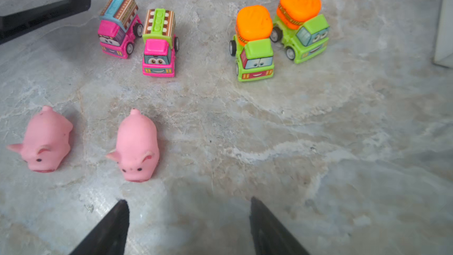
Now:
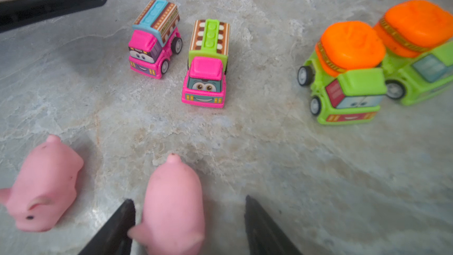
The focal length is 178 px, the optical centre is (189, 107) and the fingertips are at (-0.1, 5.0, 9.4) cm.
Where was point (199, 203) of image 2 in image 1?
[153, 137]
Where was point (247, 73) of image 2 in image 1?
[194, 49]
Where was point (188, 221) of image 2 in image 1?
[144, 146]
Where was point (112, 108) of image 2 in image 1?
[91, 84]
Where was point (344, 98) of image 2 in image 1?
[247, 61]
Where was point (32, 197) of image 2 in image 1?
[38, 146]
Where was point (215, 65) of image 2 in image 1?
[162, 44]
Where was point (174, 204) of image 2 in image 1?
[134, 137]
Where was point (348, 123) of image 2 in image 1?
[259, 79]
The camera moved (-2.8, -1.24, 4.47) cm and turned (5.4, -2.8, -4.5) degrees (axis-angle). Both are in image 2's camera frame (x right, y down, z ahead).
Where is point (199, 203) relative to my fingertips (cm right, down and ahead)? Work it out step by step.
In image 1: (153, 137)
Lens distortion: small
Without the rotation = (153, 137) rotated by (-5.4, 2.8, 4.5) degrees = (158, 152)
Shift in y = 152 - 203 = -51 px
Pixels from centre = 152 - 107 = 45 px
Depth = (focal length * move down - pixels from centre * move ahead) / shift = (178 * (-1.24) - 45 * 4.47) / (-51) = (-220.72 - 201.15) / (-51) = -421.87 / (-51) = 8.3 cm
Right of the camera ≈ 0.5 cm
Down from the camera ≈ 4.2 cm
From the fingertips = (right, down, depth) - fingertips = (0.5, 4.2, 8.3) - (-0.1, 5.0, 9.4) = (0.6, -0.8, -1.1) cm
Between the fingers? maybe
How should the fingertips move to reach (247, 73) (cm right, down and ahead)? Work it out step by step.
In image 1: (194, 49)
Lens distortion: small
Without the rotation = (194, 49) rotated by (-5.4, 2.8, 4.5) degrees = (206, 68)
Shift in x = 206 - 247 = -41 px
Pixels from centre = 206 - 189 = 17 px
Depth = (focal length * move right - pixels from centre * move ahead) / shift = (178 * (-2.8) - 17 * 4.47) / (-41) = (-498.4 - 75.99) / (-41) = -574.39 / (-41) = 14.0 cm
Right of the camera ≈ 4.6 cm
Down from the camera ≈ -2.5 cm
From the fingertips = (right, down, depth) - fingertips = (4.6, -2.5, 14.0) - (-0.1, 5.0, 9.4) = (4.7, -7.5, 4.6) cm
Between the fingers? no
